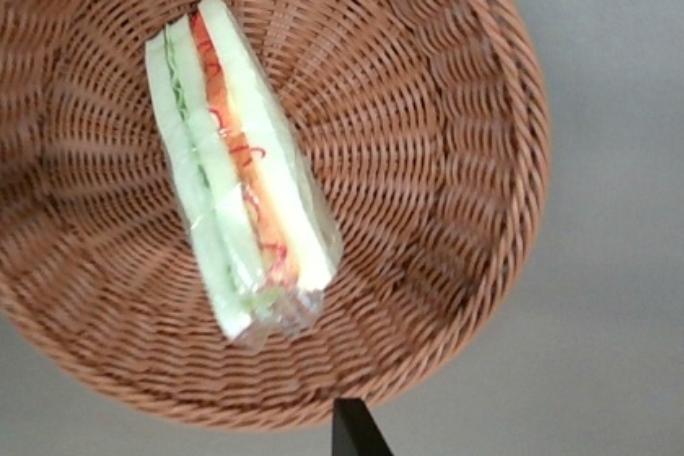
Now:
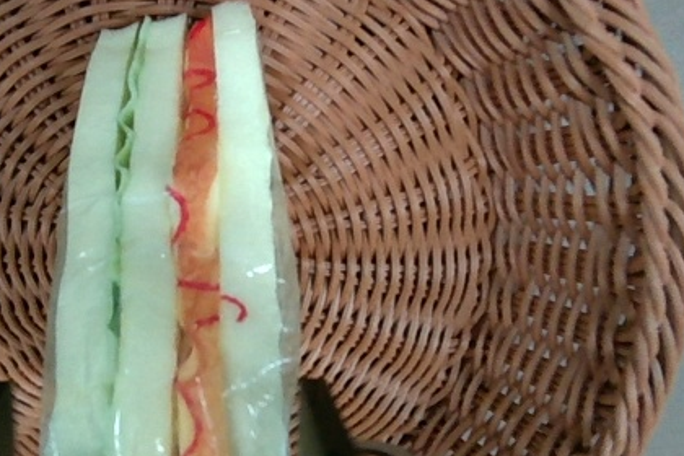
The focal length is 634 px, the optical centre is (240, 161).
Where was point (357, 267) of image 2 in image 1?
[348, 121]
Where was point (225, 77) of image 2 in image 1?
[217, 40]
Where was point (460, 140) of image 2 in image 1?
[379, 19]
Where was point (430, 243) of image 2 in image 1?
[388, 89]
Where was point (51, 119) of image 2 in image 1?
[134, 103]
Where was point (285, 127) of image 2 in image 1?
[269, 53]
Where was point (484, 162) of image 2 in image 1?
[399, 26]
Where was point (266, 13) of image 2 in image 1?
out of view
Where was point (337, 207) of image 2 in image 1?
[321, 89]
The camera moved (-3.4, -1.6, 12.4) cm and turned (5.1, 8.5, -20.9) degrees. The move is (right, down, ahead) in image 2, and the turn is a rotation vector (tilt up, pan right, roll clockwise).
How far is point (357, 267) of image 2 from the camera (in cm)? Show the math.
Match in image 1: (348, 121)
Lens distortion: small
Corrected for the turn = (348, 121) rotated by (-5.1, -8.5, 20.9) degrees = (252, 200)
Shift in x = 252 − 357 = -105 px
Pixels from centre = 252 − 240 = 12 px
Depth = (focal length × move right − pixels from centre × move ahead) / shift = (634 × (-3.4) − 12 × 12.4) / (-105) = (-2155.6 − 148.8) / (-105) = -2304.4 / (-105) = 21.9 cm
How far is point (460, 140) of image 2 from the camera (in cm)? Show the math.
Match in image 1: (379, 19)
Lens distortion: small
Corrected for the turn = (379, 19) rotated by (-5.1, -8.5, 20.9) degrees = (313, 119)
Shift in x = 313 − 460 = -147 px
Pixels from centre = 313 − 240 = 73 px
Depth = (focal length × move right − pixels from centre × move ahead) / shift = (634 × (-3.4) − 73 × 12.4) / (-147) = (-2155.6 − 905.2) / (-147) = -3060.8 / (-147) = 20.8 cm
